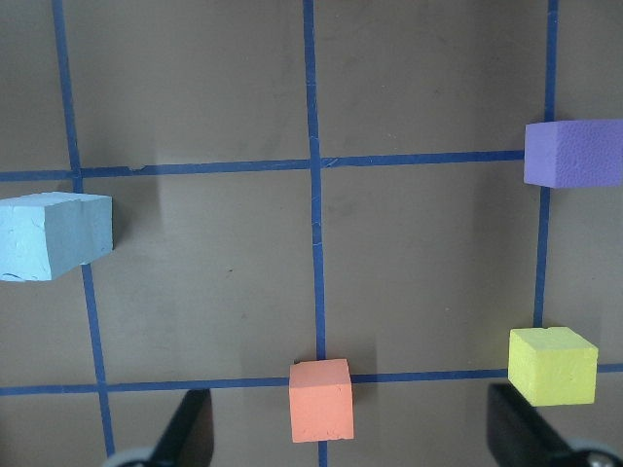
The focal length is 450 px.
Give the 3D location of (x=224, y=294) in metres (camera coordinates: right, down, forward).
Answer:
(-0.095, 0.065, 0.481)

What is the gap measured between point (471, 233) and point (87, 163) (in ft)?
1.309

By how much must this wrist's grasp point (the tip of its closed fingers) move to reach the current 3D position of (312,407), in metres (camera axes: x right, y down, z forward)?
(-0.012, 0.110, 0.277)

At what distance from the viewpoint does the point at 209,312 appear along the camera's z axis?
484 mm

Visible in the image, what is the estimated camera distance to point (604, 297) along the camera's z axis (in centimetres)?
48.4

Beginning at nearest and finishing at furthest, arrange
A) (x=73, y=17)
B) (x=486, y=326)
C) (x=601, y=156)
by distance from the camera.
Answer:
1. (x=601, y=156)
2. (x=73, y=17)
3. (x=486, y=326)

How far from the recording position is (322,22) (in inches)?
17.05

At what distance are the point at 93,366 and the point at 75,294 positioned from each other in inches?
3.27

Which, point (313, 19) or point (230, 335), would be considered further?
point (230, 335)

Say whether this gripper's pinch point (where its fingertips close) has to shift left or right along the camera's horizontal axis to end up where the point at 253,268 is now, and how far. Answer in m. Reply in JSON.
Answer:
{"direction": "left", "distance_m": 0.075}

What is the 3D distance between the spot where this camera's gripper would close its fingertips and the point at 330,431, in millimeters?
313

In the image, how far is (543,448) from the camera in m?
0.110

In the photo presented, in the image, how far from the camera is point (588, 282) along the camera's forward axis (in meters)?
0.481

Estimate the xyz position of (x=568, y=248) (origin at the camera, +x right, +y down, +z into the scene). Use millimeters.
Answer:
(267, 16, 474)

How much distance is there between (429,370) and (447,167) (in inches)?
8.68

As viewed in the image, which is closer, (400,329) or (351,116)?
(351,116)

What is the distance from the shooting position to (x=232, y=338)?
49.0cm

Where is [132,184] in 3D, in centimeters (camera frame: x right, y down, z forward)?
(-18.3, -5.0, 46.0)

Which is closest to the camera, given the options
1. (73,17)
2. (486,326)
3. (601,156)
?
(601,156)

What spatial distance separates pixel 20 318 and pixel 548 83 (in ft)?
1.959

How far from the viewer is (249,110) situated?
0.447 metres

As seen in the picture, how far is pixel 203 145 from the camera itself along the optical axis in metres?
0.453

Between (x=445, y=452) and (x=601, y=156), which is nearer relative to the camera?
(x=601, y=156)

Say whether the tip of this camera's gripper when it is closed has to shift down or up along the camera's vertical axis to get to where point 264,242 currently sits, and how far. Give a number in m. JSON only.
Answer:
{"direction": "up", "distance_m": 0.048}

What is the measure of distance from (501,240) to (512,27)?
8.24 inches

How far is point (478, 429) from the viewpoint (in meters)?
0.510

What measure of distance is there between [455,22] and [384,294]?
27.8 cm
